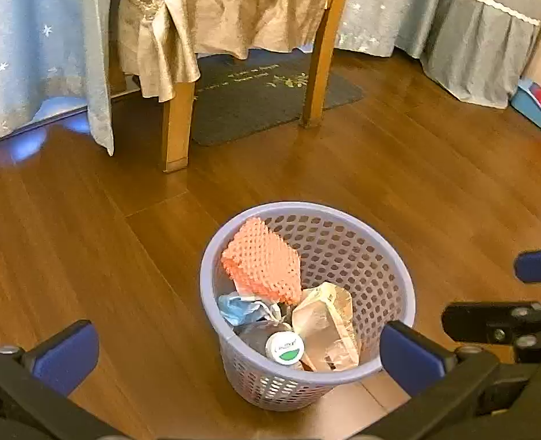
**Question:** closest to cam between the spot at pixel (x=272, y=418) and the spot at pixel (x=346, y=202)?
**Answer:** the spot at pixel (x=272, y=418)

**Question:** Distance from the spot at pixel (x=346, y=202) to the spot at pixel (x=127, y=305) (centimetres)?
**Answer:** 48 cm

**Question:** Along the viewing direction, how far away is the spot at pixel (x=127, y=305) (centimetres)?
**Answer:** 64 cm

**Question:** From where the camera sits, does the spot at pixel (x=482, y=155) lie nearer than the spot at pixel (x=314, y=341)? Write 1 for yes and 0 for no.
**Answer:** 0

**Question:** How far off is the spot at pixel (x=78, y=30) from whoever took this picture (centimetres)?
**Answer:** 81 cm

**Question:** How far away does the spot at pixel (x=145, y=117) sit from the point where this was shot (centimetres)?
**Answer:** 98 cm

